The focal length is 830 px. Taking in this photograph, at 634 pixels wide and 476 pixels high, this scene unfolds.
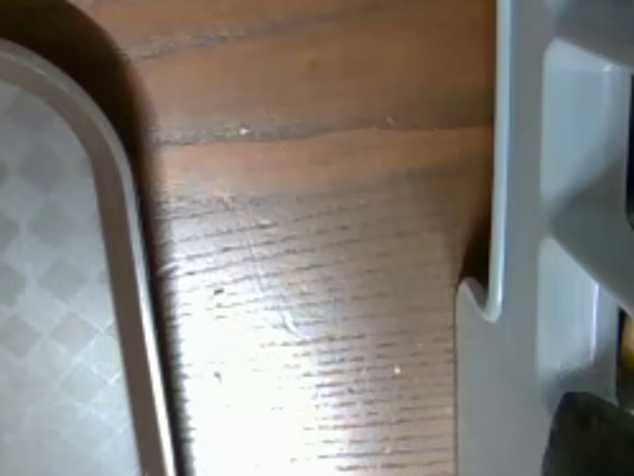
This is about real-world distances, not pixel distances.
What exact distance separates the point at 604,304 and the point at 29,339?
0.524ft

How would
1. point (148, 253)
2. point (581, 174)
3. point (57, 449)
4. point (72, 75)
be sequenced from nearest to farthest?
point (581, 174) < point (72, 75) < point (148, 253) < point (57, 449)

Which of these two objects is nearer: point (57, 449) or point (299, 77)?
point (299, 77)

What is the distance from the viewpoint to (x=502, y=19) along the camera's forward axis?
0.614 ft

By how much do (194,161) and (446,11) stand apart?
7.8 centimetres

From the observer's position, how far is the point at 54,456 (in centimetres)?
26.4

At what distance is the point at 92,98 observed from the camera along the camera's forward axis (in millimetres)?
224

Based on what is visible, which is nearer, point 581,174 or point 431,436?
point 581,174

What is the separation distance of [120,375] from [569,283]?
136 millimetres

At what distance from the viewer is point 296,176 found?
23.7 centimetres

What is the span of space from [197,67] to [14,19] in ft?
0.17

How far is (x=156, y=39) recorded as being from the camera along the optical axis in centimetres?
21.9

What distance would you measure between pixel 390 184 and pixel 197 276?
61mm

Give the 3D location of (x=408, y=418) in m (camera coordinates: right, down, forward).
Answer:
(0.026, 0.054, 0.269)

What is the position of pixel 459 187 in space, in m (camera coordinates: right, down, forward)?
(0.038, -0.014, 0.241)

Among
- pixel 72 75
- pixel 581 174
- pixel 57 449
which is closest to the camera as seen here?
pixel 581 174

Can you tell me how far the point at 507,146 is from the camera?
0.642 ft

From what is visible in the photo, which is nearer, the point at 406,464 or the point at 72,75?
the point at 72,75

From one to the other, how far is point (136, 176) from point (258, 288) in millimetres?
49

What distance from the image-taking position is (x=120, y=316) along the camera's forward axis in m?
0.25

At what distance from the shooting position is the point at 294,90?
0.23 meters

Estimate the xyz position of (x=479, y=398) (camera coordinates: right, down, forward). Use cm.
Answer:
(4.2, 4.3, 24.4)

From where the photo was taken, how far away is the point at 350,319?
0.836ft
